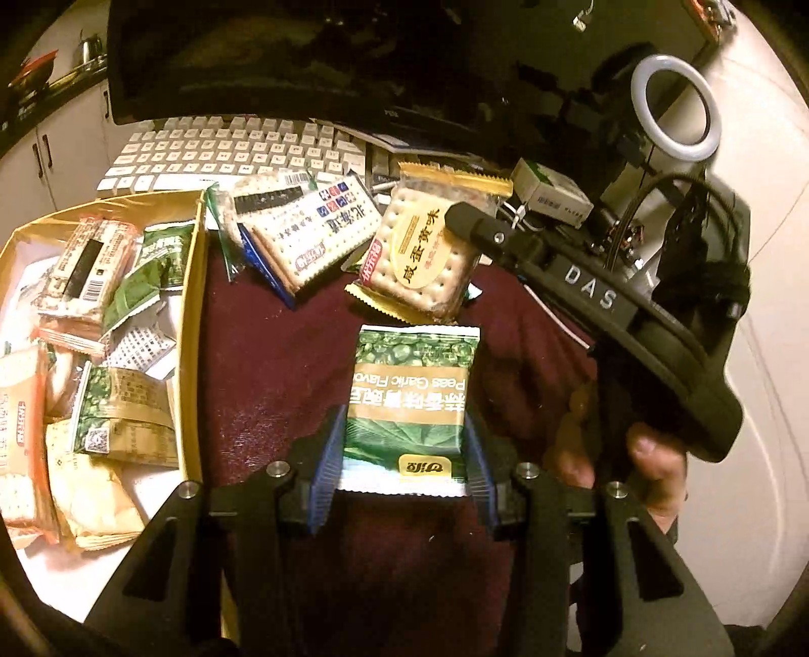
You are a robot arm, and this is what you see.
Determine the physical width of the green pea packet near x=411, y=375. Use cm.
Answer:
~4.4 cm
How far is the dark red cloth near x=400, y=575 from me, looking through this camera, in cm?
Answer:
~13.0 cm
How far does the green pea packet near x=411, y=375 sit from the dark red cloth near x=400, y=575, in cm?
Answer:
~11.4 cm
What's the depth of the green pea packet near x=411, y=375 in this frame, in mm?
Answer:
~119 mm
